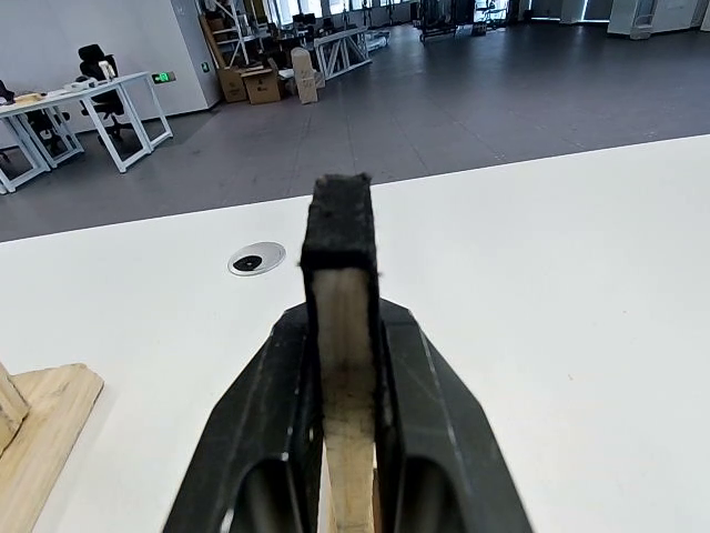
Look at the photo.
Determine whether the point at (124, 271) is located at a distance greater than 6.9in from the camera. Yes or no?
yes
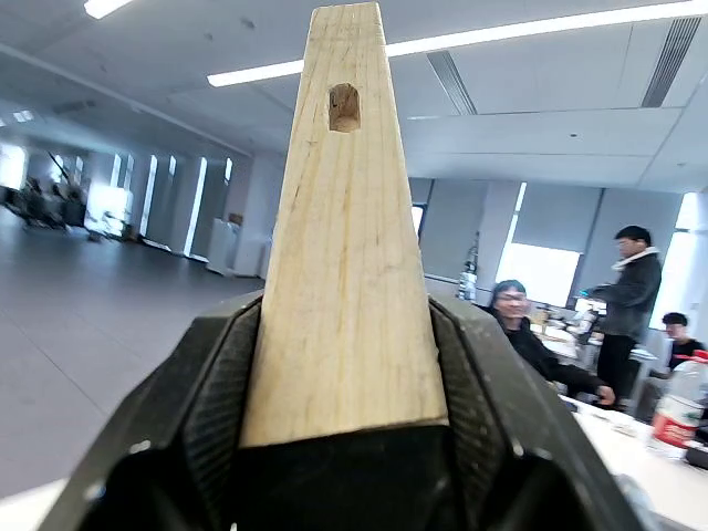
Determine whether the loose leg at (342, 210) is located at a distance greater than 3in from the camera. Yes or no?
yes
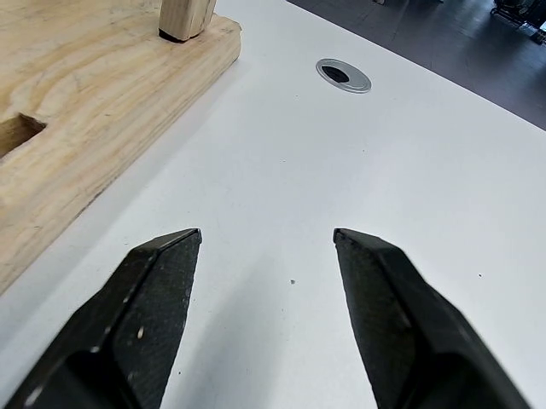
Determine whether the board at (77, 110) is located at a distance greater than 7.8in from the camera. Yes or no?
no
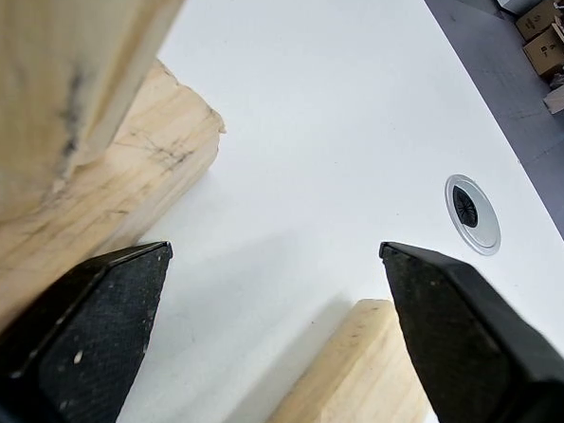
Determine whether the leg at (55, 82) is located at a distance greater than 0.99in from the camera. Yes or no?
yes
